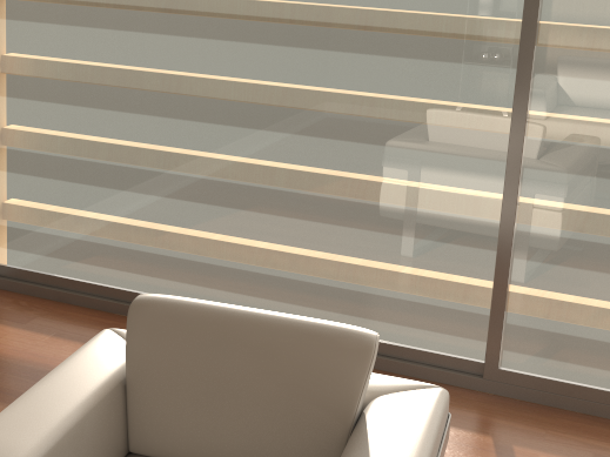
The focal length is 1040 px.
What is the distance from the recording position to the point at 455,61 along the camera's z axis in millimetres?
3562

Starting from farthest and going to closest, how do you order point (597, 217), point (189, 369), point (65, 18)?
point (65, 18)
point (597, 217)
point (189, 369)

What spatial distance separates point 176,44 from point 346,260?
103 centimetres

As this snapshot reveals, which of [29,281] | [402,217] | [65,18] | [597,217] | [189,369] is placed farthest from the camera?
[29,281]

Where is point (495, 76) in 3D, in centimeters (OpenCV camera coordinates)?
(64, -51, 353)

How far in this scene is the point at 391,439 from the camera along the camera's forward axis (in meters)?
2.18

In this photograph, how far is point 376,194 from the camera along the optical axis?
3778mm

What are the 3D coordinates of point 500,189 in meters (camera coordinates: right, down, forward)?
(0.67, -0.14, 3.62)

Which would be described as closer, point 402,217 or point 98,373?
point 98,373

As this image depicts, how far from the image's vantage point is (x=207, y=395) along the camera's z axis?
234cm

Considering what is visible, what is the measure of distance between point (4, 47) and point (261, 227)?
1305 mm

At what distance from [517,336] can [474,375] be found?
0.23 meters

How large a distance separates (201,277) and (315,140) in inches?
29.5

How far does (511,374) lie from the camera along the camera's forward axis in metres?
3.75

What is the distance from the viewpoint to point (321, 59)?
3718mm

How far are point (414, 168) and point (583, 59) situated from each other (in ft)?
2.25

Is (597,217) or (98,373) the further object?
(597,217)

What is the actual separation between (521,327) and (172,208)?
54.7 inches

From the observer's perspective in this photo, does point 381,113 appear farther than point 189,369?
Yes

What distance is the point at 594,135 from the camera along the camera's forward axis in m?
3.45

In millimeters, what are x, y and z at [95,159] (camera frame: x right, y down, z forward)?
(-841, -278, 4140)

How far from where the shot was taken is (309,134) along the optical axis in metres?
3.81

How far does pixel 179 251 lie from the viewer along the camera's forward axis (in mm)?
4117
